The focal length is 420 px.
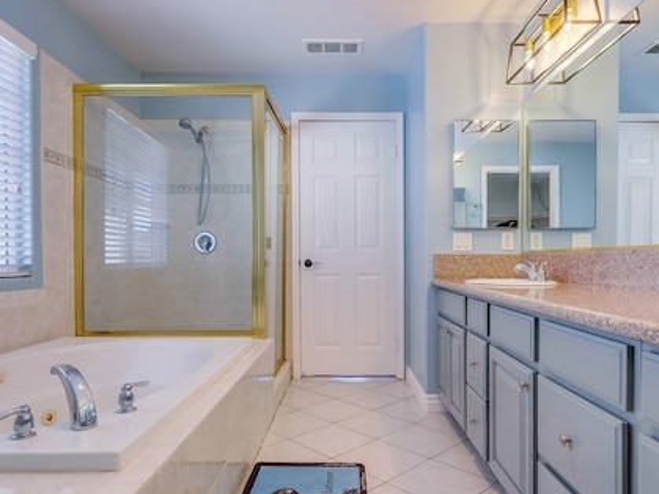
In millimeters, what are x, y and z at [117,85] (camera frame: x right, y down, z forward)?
(-1177, -891, 2419)

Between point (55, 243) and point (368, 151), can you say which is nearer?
point (55, 243)

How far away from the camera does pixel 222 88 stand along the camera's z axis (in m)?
2.46

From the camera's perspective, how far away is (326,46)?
2889 mm

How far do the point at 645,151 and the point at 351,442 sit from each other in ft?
5.75

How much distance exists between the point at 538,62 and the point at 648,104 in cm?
99

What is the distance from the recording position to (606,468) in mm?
865

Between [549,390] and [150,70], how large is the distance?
340 cm

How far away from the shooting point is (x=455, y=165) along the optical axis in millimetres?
2571

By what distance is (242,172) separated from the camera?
9.22ft

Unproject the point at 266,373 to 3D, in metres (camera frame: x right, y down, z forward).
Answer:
(-0.33, 0.68, 2.21)

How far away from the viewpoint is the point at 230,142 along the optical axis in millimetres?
2919

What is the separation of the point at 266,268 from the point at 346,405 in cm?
100

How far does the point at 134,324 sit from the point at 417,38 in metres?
2.50

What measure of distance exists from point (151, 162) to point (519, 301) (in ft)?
8.33

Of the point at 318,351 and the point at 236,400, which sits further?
the point at 318,351

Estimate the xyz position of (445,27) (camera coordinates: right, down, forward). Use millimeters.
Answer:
(713, -1329, 2611)

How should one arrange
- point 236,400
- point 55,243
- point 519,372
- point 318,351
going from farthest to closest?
point 318,351 → point 55,243 → point 236,400 → point 519,372

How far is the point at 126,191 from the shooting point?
2.72 m

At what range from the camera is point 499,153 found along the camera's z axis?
252cm

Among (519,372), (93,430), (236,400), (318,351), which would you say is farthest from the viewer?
(318,351)

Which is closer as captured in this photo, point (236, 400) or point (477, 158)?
point (236, 400)

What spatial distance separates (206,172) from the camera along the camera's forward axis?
296 cm
